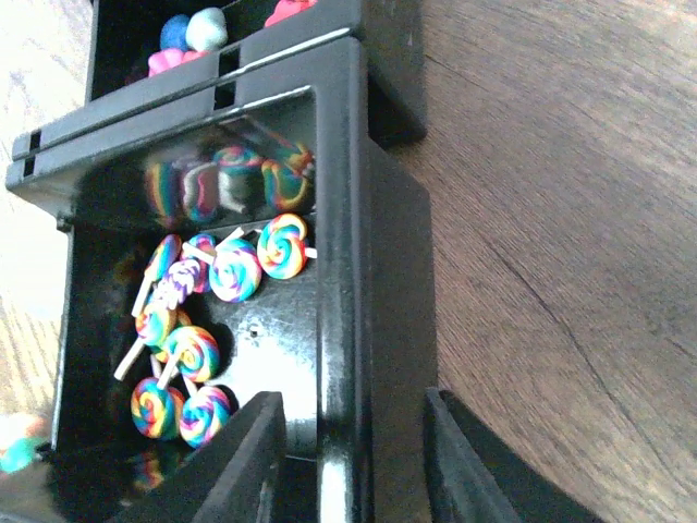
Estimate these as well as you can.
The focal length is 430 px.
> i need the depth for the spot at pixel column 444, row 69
approximately 161mm
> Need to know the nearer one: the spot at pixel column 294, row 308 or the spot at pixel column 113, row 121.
the spot at pixel column 113, row 121
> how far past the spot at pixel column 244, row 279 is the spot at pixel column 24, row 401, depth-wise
approximately 88mm
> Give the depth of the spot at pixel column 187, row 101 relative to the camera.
approximately 107mm
